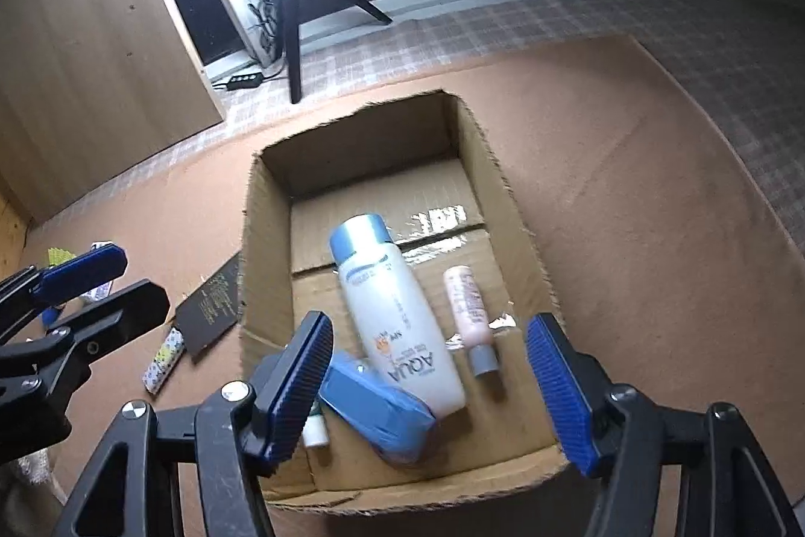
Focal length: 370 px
If the black card at (210, 309) were nudged slightly to the right from the camera's view, would the black card at (210, 309) and the white bottle at (404, 344) end up further apart or closer together? -> Closer together
Hit the black card at (210, 309) sideways toward the nearest side edge of the frame. Which way is that, left or right? -> Left
